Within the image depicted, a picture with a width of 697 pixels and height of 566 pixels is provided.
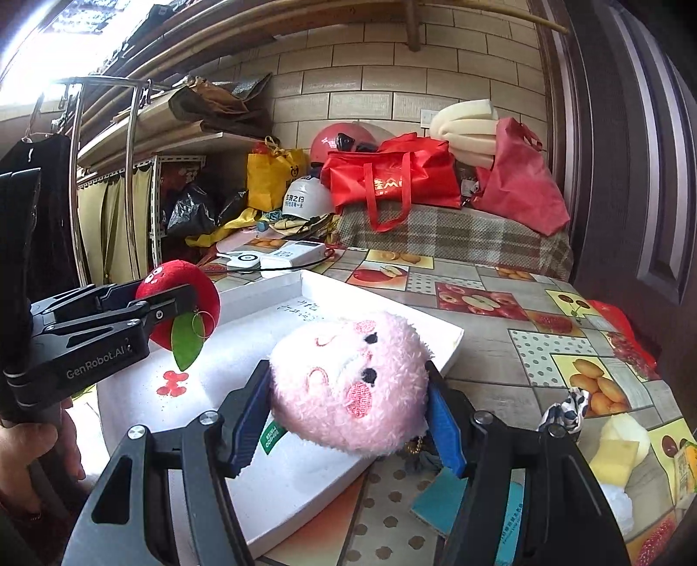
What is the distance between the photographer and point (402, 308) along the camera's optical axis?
11.66 inches

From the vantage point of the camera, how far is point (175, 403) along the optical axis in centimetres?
18.3

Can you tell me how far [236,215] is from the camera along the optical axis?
93.8cm

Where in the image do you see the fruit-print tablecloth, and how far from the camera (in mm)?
[501, 331], 325 mm

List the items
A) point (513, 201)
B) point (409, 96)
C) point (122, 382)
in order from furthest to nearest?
point (409, 96) > point (513, 201) > point (122, 382)

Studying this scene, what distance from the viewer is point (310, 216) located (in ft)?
2.913

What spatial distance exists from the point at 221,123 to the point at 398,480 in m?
1.017

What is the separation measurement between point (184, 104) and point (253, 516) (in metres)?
0.942

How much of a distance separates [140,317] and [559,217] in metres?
0.833

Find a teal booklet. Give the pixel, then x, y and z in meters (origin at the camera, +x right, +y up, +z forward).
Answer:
(440,501), at (0.051, -0.111, 0.105)

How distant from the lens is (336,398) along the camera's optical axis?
0.091m

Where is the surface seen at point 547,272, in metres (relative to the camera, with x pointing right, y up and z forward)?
(0.573, 0.063, 0.600)

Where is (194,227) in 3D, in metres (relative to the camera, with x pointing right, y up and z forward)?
(-0.586, 0.260, 0.906)

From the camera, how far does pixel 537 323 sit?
0.342 metres

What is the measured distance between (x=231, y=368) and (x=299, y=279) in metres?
0.182

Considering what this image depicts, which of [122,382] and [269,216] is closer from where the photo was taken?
[122,382]

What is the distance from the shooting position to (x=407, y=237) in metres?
0.742

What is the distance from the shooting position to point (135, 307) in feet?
0.374

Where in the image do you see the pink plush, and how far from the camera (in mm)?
(351,383), 92 mm

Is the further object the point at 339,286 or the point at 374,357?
the point at 339,286

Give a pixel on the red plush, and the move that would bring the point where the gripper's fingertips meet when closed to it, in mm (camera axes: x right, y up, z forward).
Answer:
(202, 294), offset (-106, 37, 49)
